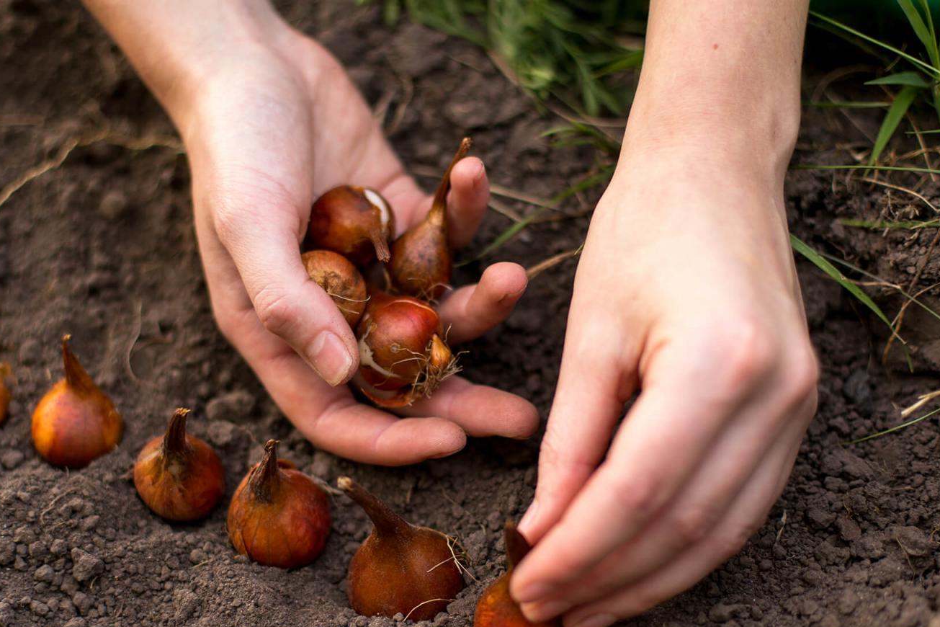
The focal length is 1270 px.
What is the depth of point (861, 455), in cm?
41.1
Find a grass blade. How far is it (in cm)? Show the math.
Position in the image: (841, 279)
Edges: (791, 236), (902, 339)
Span in pixels = √((902 − 791)² + (339 − 236)²) = 151 px
True span ≈ 5.0 cm
Distance = focal length × true span / span in pixels = 1270 × 5.0 / 151 = 42.1 cm
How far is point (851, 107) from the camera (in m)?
0.467
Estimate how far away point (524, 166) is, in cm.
51.1
